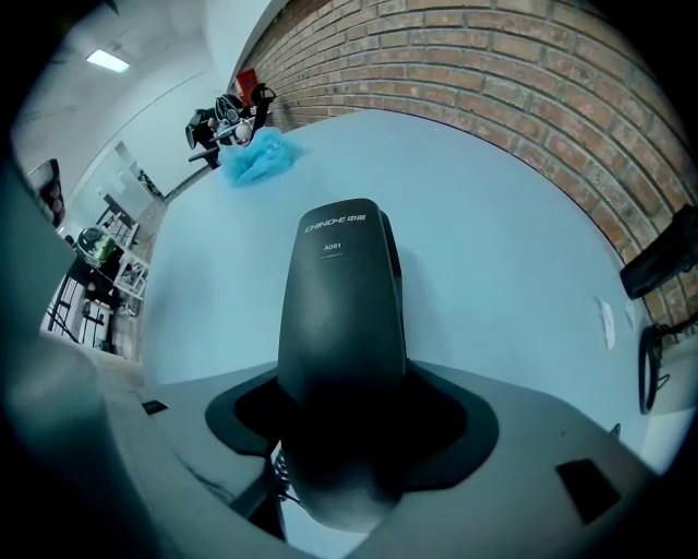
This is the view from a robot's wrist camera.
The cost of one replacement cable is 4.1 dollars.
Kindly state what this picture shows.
The picture shows a fisheye view of a dark device above a pale tabletop in an indoor room with a brick wall.
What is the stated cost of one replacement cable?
The stated cost of one replacement cable is 4.1 dollars.
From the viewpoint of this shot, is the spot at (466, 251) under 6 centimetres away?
no
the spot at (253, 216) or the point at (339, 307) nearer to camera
the point at (339, 307)
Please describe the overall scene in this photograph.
The photograph is a wide-angle view over a large, pale tabletop, with a dark device in the foreground. A crumpled blue item and a cluster of dark equipment are at the far end of the table, and a brick wall runs along the right side. On the left, the room extends into a background with a ceiling light and assorted equipment.
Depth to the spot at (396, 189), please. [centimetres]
18.3 centimetres
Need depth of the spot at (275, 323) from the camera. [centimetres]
12.2 centimetres
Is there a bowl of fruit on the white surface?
No, there is no bowl of fruit on the white surface.
